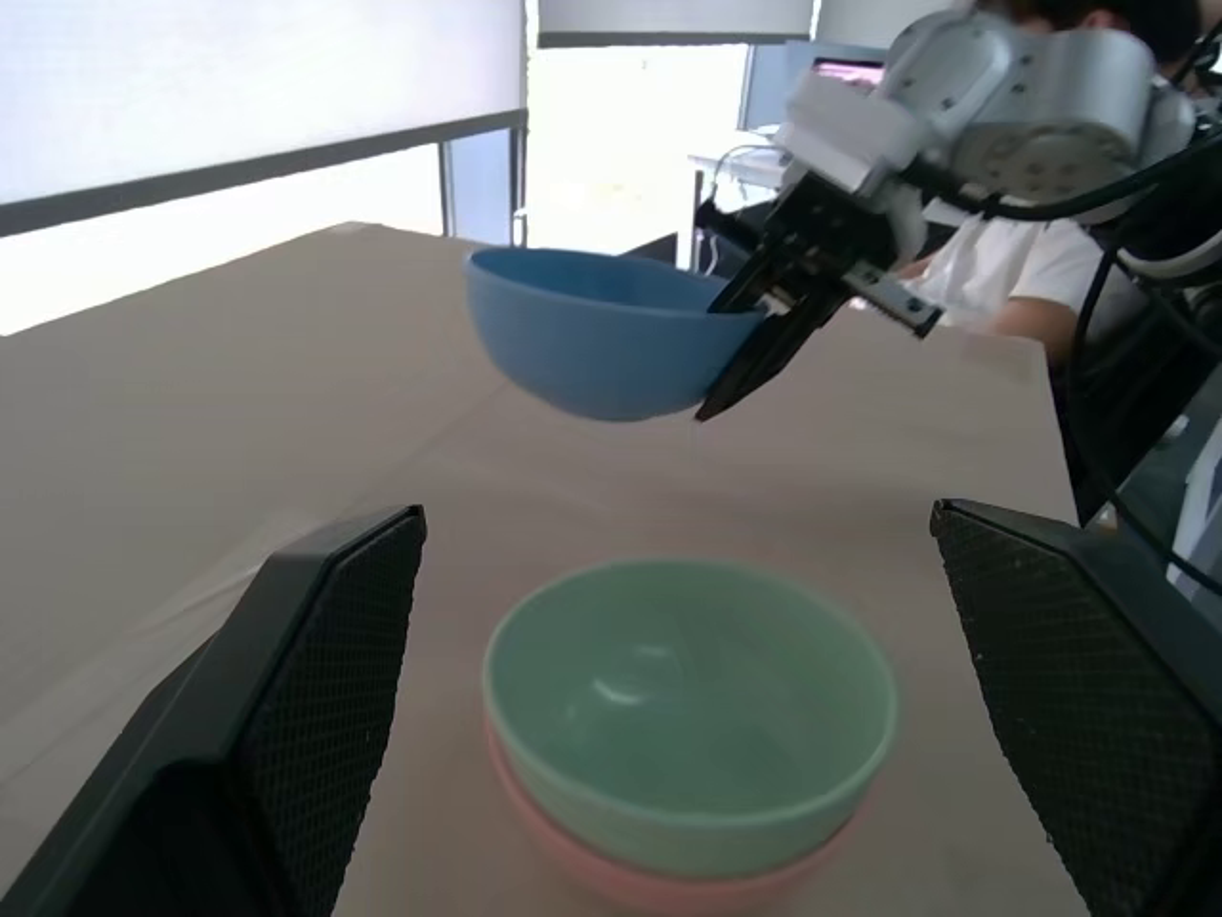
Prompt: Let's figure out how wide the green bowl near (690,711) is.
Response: Approx. 5 inches

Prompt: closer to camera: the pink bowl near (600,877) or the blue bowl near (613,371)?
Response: The pink bowl

